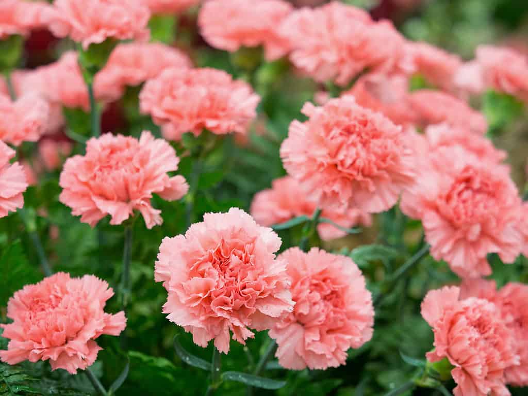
<question>I'm curious how wide the pink carnation at (224, 279) is. In centimeters, please. Roughly is fine. Leave out the unit.</question>
<answer>7</answer>
<question>Compare the depth of the green leaf at (253, 380) and the green stem at (94, 112); which is closer to the camera?</question>
<answer>green leaf</answer>
<question>Compute the norm of the vector from the pink carnation at (224, 279) to the green stem at (94, 112). In centimeters, please. Roughly is fine. Leave out the unit.</question>
<answer>22</answer>
<question>Checking: how far is the pink carnation at (224, 279) from my camera right now (centimeters)? Roughly is fine. Leave out the unit.</question>
<answer>42</answer>
